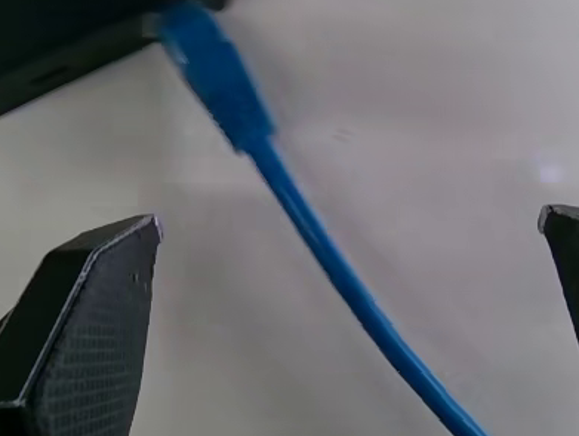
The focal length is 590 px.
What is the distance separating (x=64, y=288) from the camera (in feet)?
0.226

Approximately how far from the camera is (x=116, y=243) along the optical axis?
3.19 inches

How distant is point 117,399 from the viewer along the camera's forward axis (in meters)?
0.080

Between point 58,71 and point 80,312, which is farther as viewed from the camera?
point 58,71

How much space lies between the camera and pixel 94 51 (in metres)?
0.111

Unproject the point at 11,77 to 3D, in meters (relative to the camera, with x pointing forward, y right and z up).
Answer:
(0.105, -0.050, 0.025)

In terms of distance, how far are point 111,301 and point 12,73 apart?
0.169 ft

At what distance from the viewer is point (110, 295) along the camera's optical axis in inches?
3.09

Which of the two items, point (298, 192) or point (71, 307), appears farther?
point (298, 192)

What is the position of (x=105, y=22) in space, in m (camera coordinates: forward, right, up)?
(0.107, -0.034, 0.036)

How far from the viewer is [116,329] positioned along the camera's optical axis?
0.263 feet

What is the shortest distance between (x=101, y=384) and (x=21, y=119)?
63mm

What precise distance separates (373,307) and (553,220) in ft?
0.113

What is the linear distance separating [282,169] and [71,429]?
0.057 metres

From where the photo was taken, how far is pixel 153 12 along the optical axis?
0.361 ft

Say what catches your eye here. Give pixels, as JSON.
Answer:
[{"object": "blue Ethernet cable", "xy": [274, 171]}]

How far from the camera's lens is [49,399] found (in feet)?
0.201

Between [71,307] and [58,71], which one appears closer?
[71,307]
